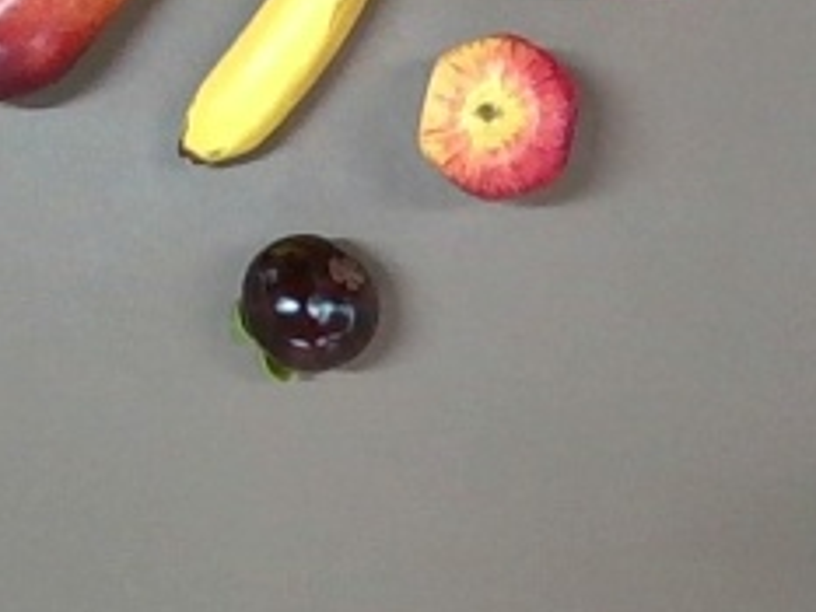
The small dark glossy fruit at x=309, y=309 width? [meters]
0.060
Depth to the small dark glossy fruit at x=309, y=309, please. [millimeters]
579
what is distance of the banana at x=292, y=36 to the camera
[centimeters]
58.3
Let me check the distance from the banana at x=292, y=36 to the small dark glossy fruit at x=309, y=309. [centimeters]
11.8
